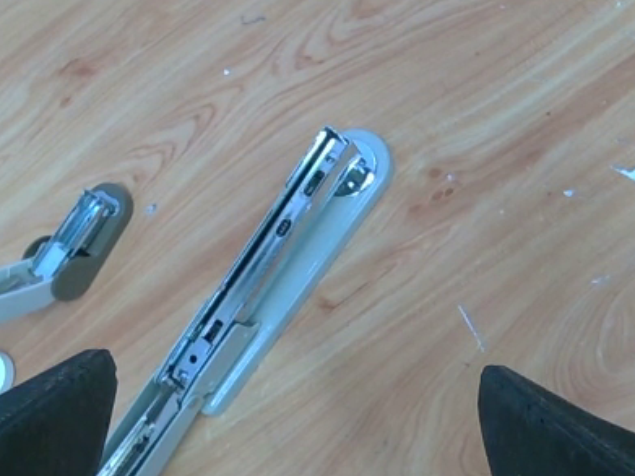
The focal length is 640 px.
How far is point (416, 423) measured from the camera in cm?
27.0

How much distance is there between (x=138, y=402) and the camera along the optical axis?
286 mm

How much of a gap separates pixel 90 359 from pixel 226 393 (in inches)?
6.42

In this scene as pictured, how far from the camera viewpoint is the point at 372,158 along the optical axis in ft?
0.997

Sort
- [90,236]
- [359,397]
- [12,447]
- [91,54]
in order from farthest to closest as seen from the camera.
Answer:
[91,54], [90,236], [359,397], [12,447]

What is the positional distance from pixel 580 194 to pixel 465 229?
50 millimetres

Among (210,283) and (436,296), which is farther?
(210,283)

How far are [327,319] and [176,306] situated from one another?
3.15 inches

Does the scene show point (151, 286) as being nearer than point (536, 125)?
No

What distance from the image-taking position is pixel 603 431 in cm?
9.9

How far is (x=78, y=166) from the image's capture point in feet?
1.178

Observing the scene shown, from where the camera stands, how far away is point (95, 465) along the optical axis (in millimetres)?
133

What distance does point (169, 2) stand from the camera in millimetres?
370

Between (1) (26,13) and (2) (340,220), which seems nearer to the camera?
(2) (340,220)

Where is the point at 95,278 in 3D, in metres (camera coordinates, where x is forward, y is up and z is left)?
(0.337, -0.022, 0.120)

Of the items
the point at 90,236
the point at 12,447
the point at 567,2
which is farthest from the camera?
the point at 90,236

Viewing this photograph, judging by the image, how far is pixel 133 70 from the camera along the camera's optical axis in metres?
0.365

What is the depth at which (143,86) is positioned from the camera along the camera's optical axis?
0.360 metres

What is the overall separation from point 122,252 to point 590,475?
0.939ft

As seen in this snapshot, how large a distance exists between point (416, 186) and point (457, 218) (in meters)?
0.025

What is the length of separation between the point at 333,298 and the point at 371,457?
7.4 cm

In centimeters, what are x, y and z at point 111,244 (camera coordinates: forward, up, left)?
(33.6, -0.4, 11.0)

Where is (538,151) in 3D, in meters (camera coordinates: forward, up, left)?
(0.287, 0.037, -0.097)
